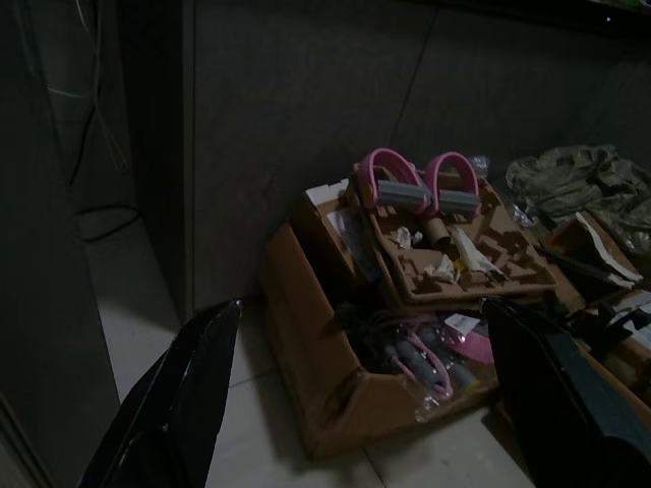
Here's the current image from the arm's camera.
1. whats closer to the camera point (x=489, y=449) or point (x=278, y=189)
point (x=278, y=189)
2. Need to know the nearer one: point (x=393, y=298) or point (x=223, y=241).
point (x=393, y=298)
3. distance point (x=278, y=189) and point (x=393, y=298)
32.2 cm
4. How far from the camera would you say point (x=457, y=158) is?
76.8 cm
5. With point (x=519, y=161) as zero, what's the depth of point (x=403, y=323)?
-41.0 cm
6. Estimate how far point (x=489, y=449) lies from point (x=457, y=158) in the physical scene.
69.3 cm
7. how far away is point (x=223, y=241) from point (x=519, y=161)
80.7 cm
